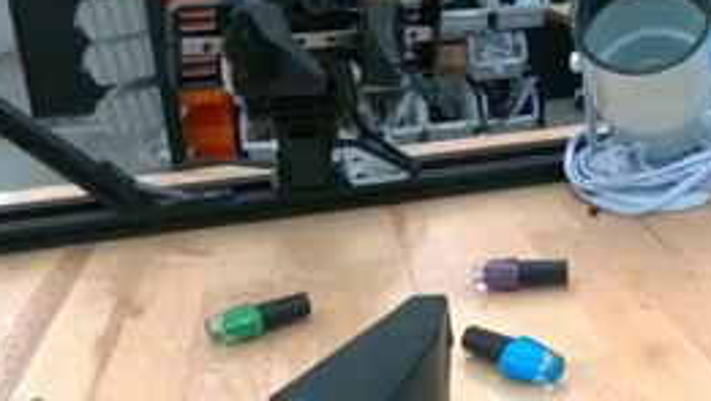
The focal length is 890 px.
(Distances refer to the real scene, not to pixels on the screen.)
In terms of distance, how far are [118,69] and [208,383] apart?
239.8 cm

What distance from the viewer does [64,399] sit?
0.48 m

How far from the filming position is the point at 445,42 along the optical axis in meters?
2.40

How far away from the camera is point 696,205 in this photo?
631 mm

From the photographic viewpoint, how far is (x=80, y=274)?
624 millimetres

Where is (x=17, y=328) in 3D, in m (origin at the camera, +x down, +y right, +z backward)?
(0.074, -0.193, -0.561)

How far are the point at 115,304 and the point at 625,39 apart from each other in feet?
1.35

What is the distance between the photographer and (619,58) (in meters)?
0.66

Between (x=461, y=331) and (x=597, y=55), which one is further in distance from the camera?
(x=597, y=55)

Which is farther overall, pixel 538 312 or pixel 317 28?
pixel 317 28

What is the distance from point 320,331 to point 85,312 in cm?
15.1

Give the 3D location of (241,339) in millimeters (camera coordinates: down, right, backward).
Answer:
(78, -62, -519)

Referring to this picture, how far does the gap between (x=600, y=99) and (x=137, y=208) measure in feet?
1.23

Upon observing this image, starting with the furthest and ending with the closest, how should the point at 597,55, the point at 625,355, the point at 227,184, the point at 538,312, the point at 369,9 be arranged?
the point at 227,184 → the point at 597,55 → the point at 369,9 → the point at 538,312 → the point at 625,355

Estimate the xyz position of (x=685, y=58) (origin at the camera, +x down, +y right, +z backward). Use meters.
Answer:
(-0.104, 0.240, -0.613)

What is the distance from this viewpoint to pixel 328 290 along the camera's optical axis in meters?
0.57

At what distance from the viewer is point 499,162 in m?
0.77

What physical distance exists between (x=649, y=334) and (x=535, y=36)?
7.108 feet

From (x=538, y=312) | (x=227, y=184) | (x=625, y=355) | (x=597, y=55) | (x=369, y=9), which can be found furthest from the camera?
(x=227, y=184)

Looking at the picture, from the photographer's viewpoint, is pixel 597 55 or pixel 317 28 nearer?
pixel 317 28

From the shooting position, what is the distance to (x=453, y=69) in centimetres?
241.1

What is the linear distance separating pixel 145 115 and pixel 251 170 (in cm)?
212.9

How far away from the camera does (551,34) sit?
2.55 meters
